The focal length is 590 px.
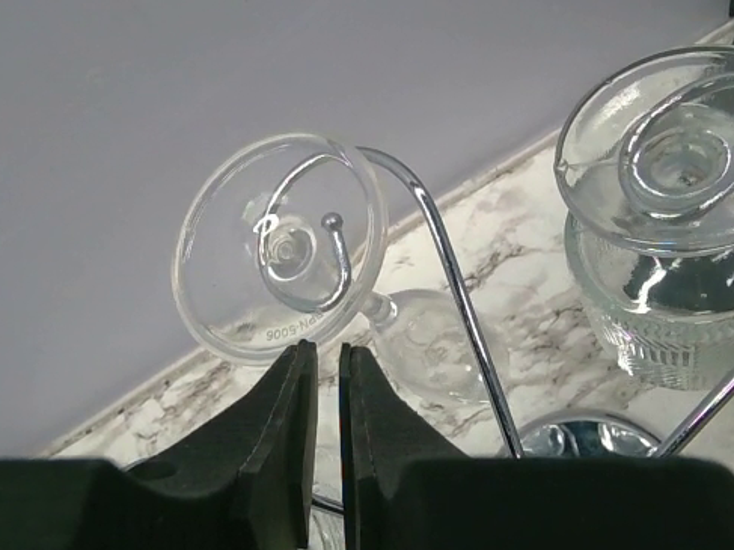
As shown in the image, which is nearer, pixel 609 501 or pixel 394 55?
pixel 609 501

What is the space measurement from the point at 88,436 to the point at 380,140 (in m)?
0.455

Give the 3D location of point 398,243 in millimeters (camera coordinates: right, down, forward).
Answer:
(30, -30, 569)

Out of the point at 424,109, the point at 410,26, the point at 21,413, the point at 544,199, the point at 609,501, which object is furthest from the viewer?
the point at 21,413

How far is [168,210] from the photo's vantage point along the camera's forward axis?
0.462 metres

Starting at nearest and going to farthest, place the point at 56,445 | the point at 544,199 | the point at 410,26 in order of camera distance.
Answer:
the point at 410,26
the point at 544,199
the point at 56,445

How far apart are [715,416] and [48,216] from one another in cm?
49.4

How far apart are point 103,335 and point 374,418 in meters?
0.525

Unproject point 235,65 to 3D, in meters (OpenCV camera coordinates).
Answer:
(-0.086, -0.137, 0.384)

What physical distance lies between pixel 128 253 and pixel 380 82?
24.6cm

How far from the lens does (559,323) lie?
0.479 meters

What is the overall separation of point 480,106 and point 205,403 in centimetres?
38.5

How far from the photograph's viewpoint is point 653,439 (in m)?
0.414

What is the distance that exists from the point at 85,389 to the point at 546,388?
46.4 centimetres

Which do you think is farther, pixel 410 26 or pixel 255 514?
pixel 410 26

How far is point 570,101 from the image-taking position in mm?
536

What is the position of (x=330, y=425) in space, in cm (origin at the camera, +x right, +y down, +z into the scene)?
(-3.2, 13.3, 51.8)

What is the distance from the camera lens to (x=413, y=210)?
573 mm

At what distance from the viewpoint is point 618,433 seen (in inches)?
16.61

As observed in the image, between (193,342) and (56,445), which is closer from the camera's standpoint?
(193,342)

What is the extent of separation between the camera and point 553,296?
48.9 cm

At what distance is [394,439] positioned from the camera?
3.37 inches

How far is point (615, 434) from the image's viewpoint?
0.422m
